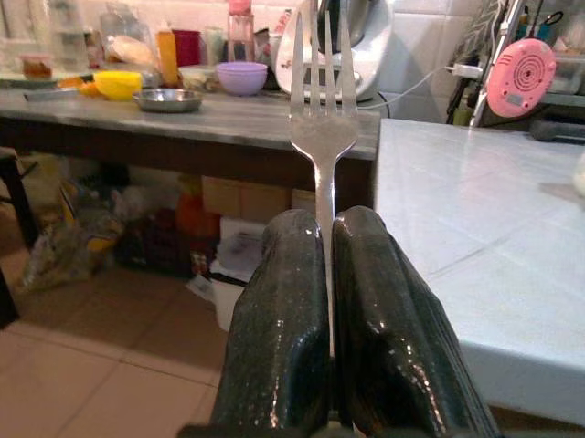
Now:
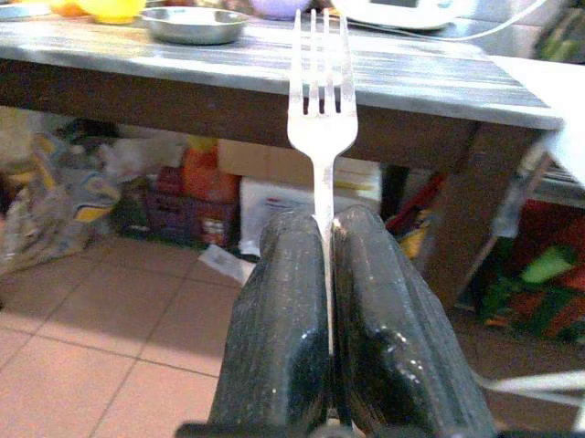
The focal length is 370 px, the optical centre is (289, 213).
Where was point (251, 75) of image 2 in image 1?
[188, 129]
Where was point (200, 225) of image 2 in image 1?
[188, 258]
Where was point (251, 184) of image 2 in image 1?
[228, 222]
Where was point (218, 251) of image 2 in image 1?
[202, 280]
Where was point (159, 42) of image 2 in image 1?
[143, 111]
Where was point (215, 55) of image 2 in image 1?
[174, 118]
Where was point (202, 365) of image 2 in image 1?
[174, 369]
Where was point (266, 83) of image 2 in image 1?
[197, 134]
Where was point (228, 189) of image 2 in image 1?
[211, 226]
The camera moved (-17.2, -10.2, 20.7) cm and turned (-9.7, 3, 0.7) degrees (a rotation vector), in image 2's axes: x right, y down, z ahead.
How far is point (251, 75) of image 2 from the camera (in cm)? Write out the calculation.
Match in image 1: (188, 129)
Lens distortion: small
With the camera's turn undone = (188, 129) rotated by (9.7, -3, -0.7) degrees = (159, 59)
Disparity in x = 159 - 251 = -92 px
Pixels from centre = 159 - 289 = -130 px
Depth = (focal length · move right - pixels from centre · move ahead) / disparity = (370 · (-17.2) - (-130) · 20.7) / (-92) = (-6364 - (-2691)) / (-92) = -3673 / (-92) = 39.9 cm
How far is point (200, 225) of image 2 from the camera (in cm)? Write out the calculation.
Match in image 1: (188, 258)
Lens distortion: small
With the camera's turn undone = (188, 258) rotated by (9.7, -3, -0.7) degrees = (168, 197)
Disparity in x = 168 - 200 = -32 px
Pixels from centre = 168 - 289 = -121 px
Depth = (focal length · move right - pixels from centre · move ahead) / disparity = (370 · (-17.2) - (-121) · 20.7) / (-32) = (-6364 - (-2504.7)) / (-32) = -3859.3 / (-32) = 120.6 cm
